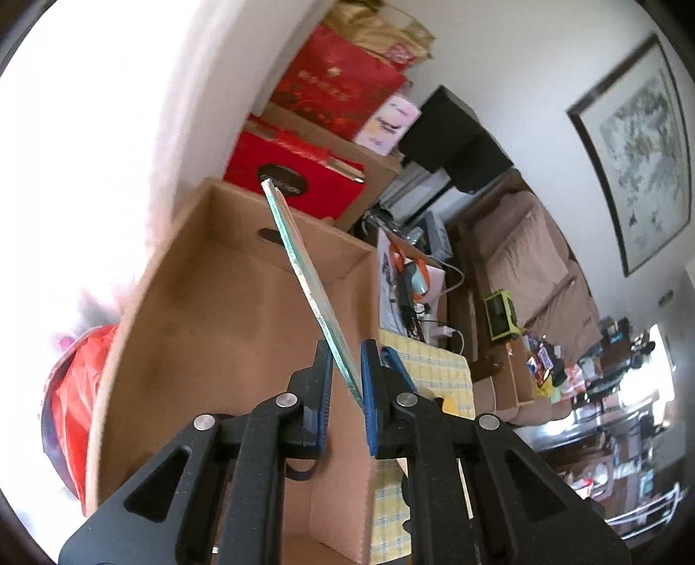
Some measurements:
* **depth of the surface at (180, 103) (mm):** 135
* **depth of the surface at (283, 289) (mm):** 377
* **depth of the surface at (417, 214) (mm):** 1058
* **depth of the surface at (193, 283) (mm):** 306
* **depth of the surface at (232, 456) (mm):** 65
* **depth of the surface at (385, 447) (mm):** 66
